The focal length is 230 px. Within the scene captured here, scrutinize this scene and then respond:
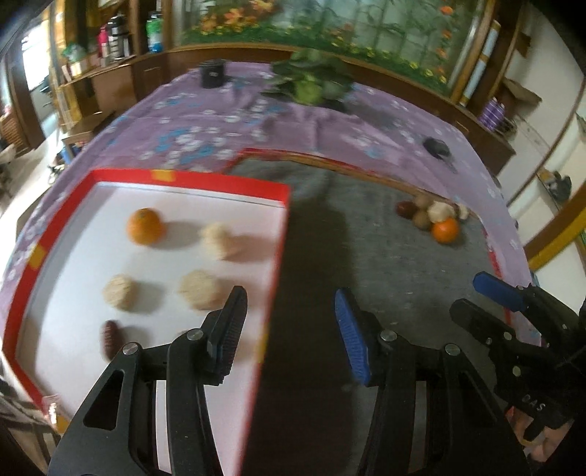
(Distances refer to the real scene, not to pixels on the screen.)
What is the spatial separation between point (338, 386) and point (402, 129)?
48.1cm

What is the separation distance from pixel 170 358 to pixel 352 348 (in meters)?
0.069

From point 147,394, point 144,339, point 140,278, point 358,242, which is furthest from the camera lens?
point 358,242

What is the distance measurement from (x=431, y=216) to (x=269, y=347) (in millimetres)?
221

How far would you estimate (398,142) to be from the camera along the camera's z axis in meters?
0.363

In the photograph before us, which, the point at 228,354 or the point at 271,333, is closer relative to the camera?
the point at 228,354

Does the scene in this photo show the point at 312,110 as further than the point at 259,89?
No

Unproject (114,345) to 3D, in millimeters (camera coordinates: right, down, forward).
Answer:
(-123, 75, 110)

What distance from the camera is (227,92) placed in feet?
1.262

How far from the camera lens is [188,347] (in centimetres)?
6.7

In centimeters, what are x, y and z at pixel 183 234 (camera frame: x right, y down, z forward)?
(-9.5, -0.4, 18.5)

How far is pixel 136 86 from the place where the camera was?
3.009 feet

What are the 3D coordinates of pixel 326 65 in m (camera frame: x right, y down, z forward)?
(0.063, -0.301, 0.304)

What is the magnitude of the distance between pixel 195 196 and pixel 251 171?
0.226 ft

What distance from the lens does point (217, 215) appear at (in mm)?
204

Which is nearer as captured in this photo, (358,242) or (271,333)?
(271,333)

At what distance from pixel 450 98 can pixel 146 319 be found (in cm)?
170.0

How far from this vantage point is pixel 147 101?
0.340m

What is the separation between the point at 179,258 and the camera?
0.171 meters

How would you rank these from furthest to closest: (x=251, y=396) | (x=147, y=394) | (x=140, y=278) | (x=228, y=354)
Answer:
(x=140, y=278), (x=251, y=396), (x=228, y=354), (x=147, y=394)

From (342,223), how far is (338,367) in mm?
139

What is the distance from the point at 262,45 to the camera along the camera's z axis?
883 millimetres

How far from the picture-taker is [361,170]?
0.896ft
